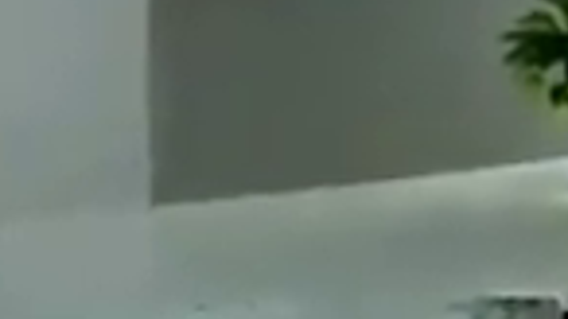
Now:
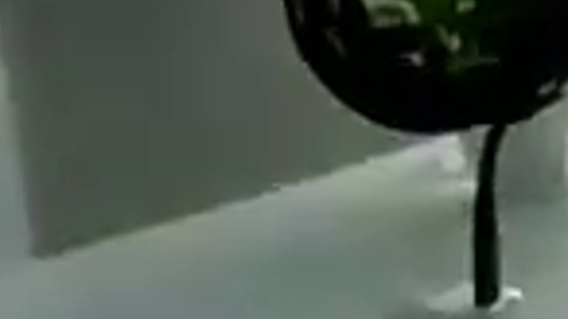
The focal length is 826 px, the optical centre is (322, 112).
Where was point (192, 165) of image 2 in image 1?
[315, 153]
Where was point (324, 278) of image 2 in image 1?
[443, 250]
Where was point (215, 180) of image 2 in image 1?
[335, 172]
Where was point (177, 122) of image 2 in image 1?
[306, 109]
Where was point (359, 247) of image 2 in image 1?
[478, 231]
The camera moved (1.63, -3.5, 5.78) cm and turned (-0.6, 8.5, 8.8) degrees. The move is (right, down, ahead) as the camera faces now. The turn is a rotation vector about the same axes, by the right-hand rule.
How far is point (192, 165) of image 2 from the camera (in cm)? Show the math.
In image 1: (315, 153)
Lens distortion: small
Corrected for the turn = (315, 153) rotated by (0.6, -8.5, -8.8) degrees = (198, 155)
Parallax in y = 155 - 165 = -10 px
Pixels from centre = 155 - 112 = 43 px
Depth = (focal length * move down - pixels from centre * move ahead) / parallax = (826 * (-3.5) - 43 * 5.78) / (-10) = (-2891 - 248.54) / (-10) = -3139.54 / (-10) = 314.0 cm
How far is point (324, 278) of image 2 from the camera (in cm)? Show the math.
In image 1: (443, 250)
Lens distortion: small
Corrected for the turn = (443, 250) rotated by (0.6, -8.5, -8.8) degrees = (339, 229)
Parallax in y = 229 - 278 = -49 px
Pixels from centre = 229 - 112 = 117 px
Depth = (focal length * move down - pixels from centre * move ahead) / parallax = (826 * (-3.5) - 117 * 5.78) / (-49) = (-2891 - 676.26) / (-49) = -3567.26 / (-49) = 72.8 cm
